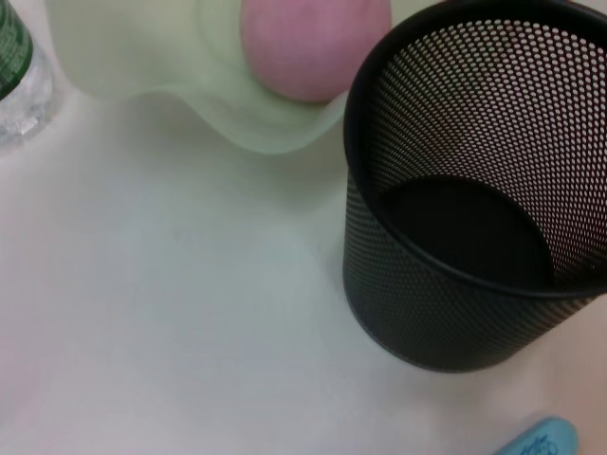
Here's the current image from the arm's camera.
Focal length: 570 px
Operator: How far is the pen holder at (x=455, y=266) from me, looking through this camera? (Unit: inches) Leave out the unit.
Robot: 4.9
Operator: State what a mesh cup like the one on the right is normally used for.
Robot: It is normally used for holding pens, pencils and other small desk items.
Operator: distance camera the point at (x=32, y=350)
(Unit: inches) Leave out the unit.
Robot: 8.9
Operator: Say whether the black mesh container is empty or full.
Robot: The black mesh container is empty.
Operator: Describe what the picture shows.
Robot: A black mesh container stands on a pale surface near a light green wavy-edged dish holding a rounded pink object, with a clear and green item at the left edge and part of a blue object at the lower right.
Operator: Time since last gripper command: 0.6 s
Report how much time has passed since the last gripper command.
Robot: It has been 0.6 s since the last gripper command.
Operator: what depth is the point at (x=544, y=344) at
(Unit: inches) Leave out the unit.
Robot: 8.5
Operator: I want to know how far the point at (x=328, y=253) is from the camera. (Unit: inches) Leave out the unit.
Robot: 9.3
